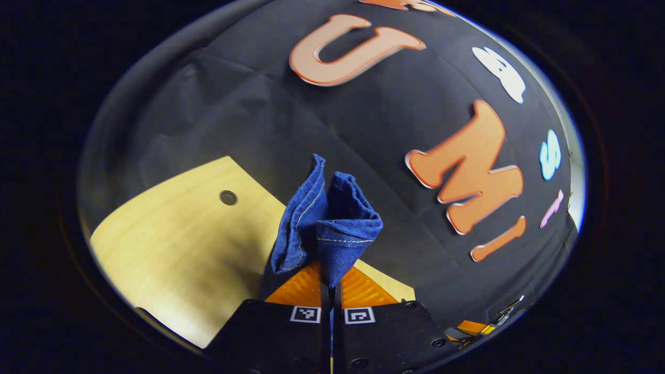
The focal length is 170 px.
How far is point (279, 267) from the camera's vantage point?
0.367 ft

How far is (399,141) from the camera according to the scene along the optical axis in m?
0.374

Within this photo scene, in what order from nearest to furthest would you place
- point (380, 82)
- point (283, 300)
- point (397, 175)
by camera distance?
point (283, 300) < point (380, 82) < point (397, 175)

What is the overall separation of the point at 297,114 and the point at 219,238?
41.1 centimetres

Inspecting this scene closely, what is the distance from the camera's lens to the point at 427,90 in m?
0.274

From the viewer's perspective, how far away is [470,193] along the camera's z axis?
36.0cm

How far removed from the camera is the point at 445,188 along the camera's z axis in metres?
0.389

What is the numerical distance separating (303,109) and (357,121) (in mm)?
148

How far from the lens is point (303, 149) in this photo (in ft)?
1.514

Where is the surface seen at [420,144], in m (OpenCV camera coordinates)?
(0.210, -0.116, 0.355)

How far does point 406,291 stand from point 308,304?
904 millimetres

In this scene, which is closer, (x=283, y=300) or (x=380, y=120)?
(x=283, y=300)

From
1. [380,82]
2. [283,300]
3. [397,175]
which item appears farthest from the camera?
[397,175]

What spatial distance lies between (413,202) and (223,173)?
2.043 feet

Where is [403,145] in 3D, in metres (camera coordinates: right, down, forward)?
(0.171, -0.116, 0.373)

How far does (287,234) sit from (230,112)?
0.519 metres

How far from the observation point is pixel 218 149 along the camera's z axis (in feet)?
1.602

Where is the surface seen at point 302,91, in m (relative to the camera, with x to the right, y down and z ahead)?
(-0.076, -0.282, 0.368)

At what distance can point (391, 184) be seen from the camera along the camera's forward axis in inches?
17.76

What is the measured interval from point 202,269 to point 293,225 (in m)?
0.309

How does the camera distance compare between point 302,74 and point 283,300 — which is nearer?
point 283,300

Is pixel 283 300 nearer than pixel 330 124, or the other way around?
pixel 283 300

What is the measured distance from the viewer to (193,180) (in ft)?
1.215
